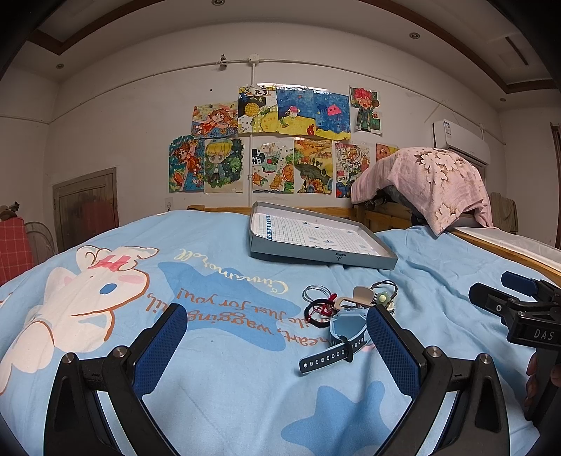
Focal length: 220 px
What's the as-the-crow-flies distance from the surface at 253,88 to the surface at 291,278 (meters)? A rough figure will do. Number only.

1.33

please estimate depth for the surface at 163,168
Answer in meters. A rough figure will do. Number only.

1.23

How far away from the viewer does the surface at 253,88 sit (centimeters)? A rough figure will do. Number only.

115

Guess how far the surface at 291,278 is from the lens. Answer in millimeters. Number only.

388

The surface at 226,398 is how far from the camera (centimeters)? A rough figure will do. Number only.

13

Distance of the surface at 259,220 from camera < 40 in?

yes

